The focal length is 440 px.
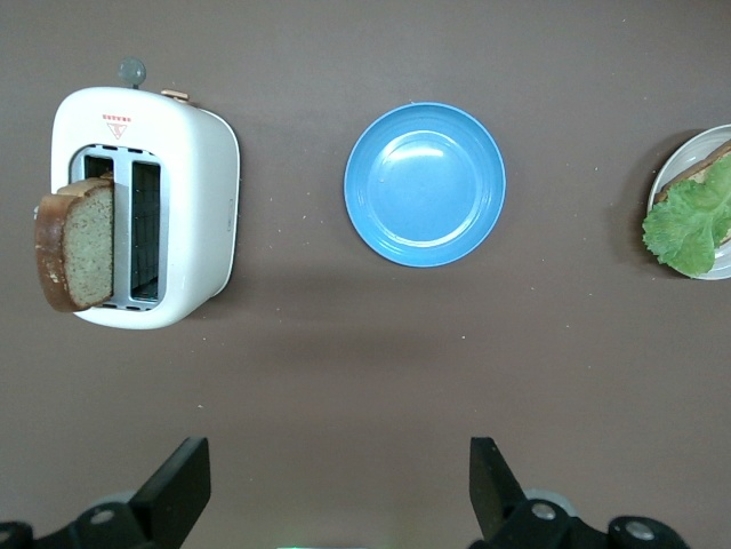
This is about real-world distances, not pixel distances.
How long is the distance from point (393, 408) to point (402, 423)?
28 mm

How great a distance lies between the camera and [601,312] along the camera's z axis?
0.615 metres

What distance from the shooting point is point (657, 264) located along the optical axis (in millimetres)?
603

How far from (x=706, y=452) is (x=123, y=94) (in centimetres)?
89.3

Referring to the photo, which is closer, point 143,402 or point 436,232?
point 436,232

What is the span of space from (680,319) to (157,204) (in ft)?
2.276

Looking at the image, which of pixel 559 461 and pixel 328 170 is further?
pixel 559 461

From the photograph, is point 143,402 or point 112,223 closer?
point 112,223

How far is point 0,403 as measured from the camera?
0.606m

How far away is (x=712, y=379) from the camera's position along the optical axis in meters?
0.645

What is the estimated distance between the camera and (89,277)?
1.234 feet

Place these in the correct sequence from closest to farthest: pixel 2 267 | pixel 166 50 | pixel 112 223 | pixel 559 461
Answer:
1. pixel 112 223
2. pixel 166 50
3. pixel 2 267
4. pixel 559 461

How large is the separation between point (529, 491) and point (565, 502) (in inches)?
2.52

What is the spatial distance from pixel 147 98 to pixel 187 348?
1.098 ft

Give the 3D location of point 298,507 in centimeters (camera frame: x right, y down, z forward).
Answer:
(-10.6, 34.2, 66.2)

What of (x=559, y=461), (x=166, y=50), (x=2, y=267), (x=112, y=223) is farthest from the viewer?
(x=559, y=461)

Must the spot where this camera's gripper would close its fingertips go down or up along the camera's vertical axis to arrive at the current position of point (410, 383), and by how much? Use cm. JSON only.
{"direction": "down", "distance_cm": 8.5}

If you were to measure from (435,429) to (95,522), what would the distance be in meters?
0.589

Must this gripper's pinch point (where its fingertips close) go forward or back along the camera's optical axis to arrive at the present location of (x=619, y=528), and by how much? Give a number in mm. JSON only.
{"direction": "back", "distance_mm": 68}

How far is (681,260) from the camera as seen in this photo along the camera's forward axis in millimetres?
566

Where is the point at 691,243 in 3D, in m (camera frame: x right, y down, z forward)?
(0.405, -0.046, 0.552)

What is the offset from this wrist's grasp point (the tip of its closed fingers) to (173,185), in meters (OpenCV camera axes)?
(-0.166, -0.146, 0.232)

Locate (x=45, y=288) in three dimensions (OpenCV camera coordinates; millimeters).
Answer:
(-253, 7, 342)

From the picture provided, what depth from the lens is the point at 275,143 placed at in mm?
545

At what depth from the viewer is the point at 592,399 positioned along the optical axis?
2.114ft

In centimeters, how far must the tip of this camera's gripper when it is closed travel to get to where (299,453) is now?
52.3

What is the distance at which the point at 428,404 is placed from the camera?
634 millimetres
